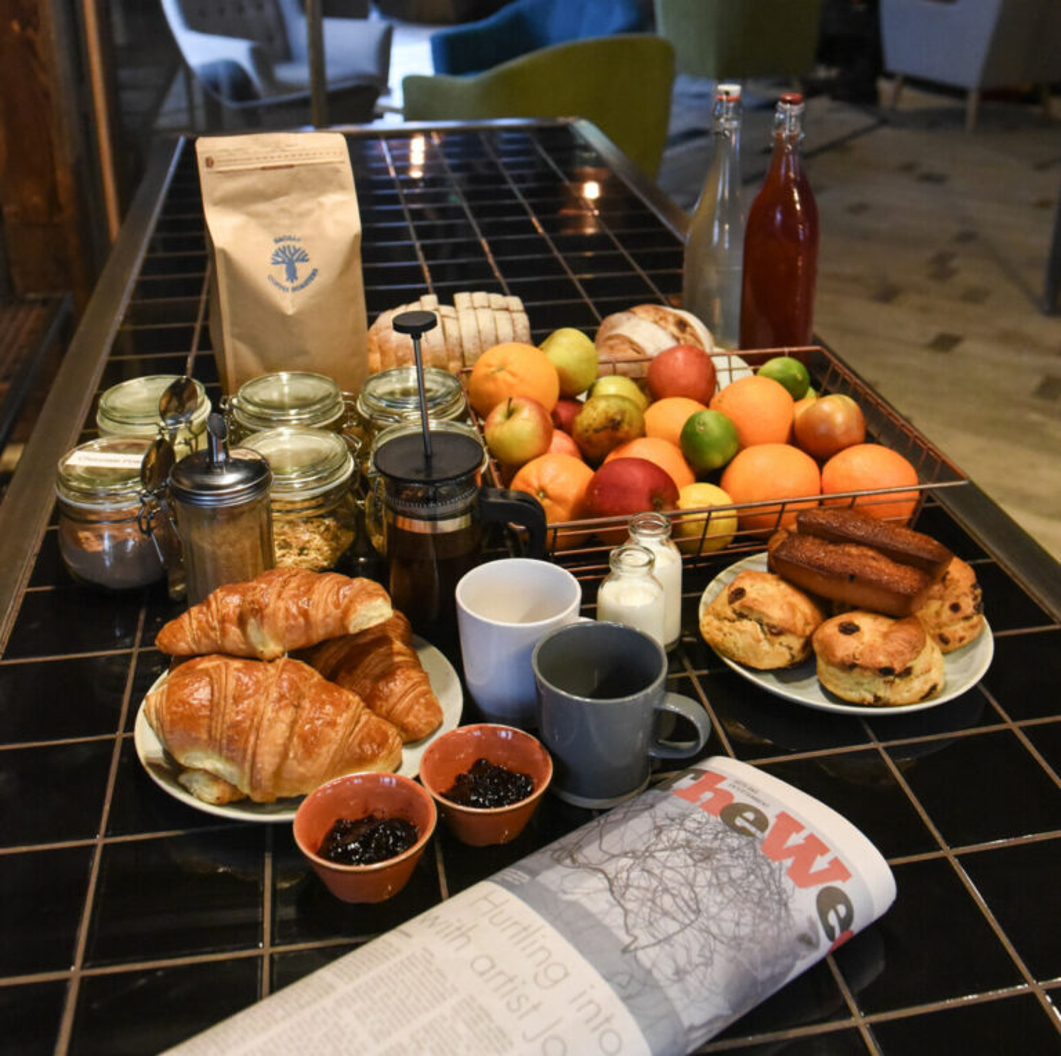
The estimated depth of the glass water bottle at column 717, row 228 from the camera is 1.81 m.
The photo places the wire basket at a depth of 1.39 m.
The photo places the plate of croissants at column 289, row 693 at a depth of 1.15 m.
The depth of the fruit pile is 1.49 m.
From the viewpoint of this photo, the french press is 1.27 m away.
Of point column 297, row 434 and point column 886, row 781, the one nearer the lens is point column 886, row 781.
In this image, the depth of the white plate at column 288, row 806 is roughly 1.16 m.
